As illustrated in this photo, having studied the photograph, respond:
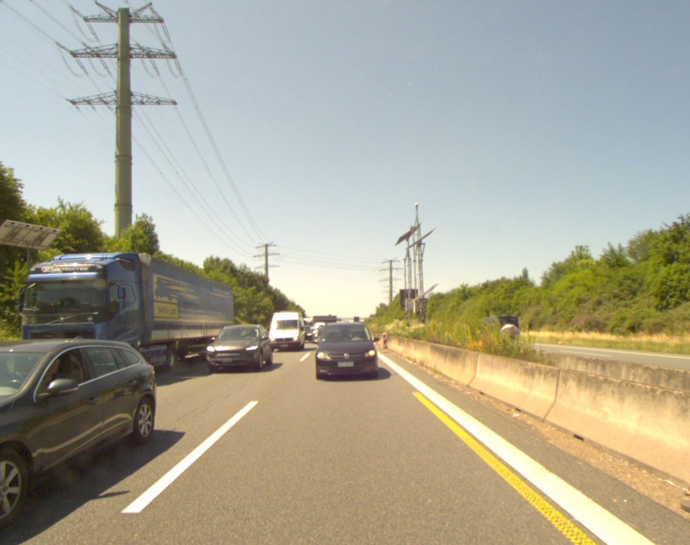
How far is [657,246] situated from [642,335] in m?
8.58

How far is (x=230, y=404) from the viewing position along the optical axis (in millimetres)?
10262

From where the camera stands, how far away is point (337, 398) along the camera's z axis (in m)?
10.7

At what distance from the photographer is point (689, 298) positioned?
3924cm

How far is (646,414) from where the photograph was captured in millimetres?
4913

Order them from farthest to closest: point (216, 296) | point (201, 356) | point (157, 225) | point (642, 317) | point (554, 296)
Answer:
point (157, 225)
point (554, 296)
point (642, 317)
point (216, 296)
point (201, 356)

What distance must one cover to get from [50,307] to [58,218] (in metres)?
27.2

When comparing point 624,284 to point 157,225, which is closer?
point 624,284

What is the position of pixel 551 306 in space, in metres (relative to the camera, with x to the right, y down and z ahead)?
(25.96, 4.49, 61.95)

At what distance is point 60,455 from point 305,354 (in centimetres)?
2303

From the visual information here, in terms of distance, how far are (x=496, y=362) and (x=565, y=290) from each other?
182 feet

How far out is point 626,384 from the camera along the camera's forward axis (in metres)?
8.32

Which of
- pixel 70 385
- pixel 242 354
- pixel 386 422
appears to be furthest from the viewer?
pixel 242 354

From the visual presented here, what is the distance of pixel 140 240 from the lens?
55.4m

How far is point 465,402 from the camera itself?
9.70 m

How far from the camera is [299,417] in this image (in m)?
8.70

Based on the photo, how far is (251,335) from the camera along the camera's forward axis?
59.4ft

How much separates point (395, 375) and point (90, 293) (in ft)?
31.8

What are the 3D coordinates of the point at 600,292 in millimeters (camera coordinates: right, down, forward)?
(26699, 2316, 51637)

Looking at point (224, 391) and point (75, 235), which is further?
point (75, 235)

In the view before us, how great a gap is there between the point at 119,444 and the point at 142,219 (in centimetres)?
6487

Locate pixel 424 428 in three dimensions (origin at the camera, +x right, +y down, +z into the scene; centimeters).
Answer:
(123, 243, 741)

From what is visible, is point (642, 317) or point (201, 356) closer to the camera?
point (201, 356)
